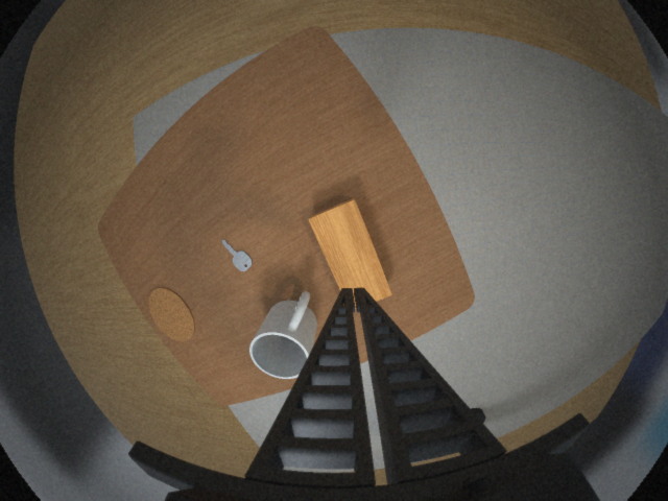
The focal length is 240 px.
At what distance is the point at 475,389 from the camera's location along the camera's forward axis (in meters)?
0.347

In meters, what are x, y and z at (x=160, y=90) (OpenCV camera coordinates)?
(-0.979, -0.903, 0.882)

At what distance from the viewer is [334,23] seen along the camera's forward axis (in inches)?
30.84

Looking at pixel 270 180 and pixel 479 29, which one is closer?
pixel 270 180

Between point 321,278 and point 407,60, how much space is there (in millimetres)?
300

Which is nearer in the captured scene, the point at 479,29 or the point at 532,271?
the point at 532,271

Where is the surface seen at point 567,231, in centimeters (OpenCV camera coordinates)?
(38.5, -3.2, 26.1)

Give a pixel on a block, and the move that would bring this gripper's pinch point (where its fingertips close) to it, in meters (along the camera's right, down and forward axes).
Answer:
[350,249], offset (0.005, -0.026, 0.104)

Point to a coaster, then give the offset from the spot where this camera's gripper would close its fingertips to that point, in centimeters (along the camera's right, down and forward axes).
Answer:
(171, 314), offset (-28.3, 8.1, 17.6)

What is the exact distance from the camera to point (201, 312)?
325 mm

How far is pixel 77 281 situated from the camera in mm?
1271

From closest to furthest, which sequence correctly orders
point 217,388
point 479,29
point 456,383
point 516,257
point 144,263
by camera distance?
point 516,257 < point 144,263 < point 456,383 < point 217,388 < point 479,29

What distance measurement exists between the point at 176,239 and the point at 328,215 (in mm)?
228

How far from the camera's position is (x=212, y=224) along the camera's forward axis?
0.287 m

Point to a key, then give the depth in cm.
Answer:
(239, 257), 29.4 cm

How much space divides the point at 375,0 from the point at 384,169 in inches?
50.03

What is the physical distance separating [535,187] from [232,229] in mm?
426

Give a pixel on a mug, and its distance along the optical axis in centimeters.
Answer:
(281, 349), 30.2 centimeters

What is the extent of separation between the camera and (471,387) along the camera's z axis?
34.6 cm

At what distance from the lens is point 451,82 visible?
0.736 feet

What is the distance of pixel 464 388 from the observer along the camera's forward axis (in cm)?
34.6
